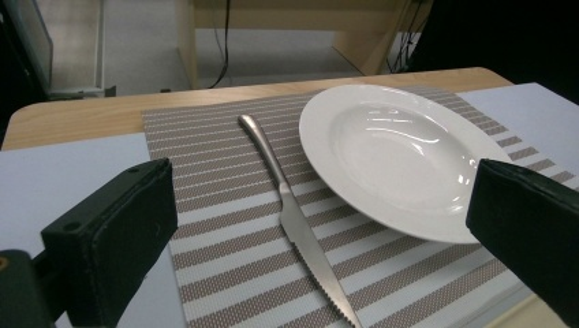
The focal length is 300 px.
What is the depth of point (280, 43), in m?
2.274
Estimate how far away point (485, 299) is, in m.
0.218
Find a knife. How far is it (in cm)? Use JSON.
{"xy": [291, 216], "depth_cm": 23.9}
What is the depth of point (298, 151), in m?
0.304
